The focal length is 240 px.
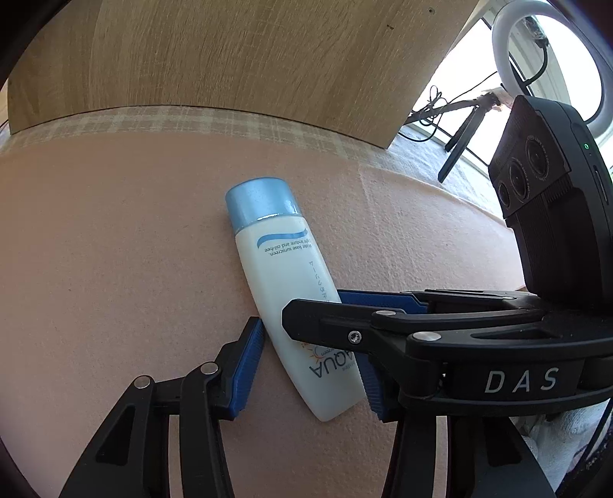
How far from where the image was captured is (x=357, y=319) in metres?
0.087

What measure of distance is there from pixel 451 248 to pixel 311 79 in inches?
9.80

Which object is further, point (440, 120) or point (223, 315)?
point (440, 120)

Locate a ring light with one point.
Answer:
[551,58]

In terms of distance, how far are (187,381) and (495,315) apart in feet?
0.358

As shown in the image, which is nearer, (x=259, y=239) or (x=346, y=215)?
(x=259, y=239)

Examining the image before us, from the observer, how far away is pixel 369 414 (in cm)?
13.0

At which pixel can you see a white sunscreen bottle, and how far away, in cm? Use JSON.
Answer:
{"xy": [279, 276], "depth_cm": 11.8}

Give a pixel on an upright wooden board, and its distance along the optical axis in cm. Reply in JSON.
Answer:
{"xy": [230, 69], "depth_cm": 16.2}

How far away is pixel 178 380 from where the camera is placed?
7.0cm

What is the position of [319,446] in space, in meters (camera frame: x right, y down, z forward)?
(0.007, 0.111, 0.109)

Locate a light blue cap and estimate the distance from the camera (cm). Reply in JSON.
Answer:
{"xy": [260, 203], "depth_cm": 12.9}

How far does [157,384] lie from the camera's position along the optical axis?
0.067m

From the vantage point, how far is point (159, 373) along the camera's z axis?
0.096 metres

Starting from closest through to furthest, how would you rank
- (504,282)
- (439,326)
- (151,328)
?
1. (439,326)
2. (151,328)
3. (504,282)

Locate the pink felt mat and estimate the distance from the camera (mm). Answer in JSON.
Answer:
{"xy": [115, 249], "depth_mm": 109}

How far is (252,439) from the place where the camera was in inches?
3.90

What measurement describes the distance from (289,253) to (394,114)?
243 millimetres

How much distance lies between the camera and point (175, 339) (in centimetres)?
10.7

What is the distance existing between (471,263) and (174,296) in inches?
12.75

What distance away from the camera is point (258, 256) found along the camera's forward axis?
12.0cm

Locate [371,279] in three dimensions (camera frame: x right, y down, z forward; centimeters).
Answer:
(4.9, 1.4, 17.7)
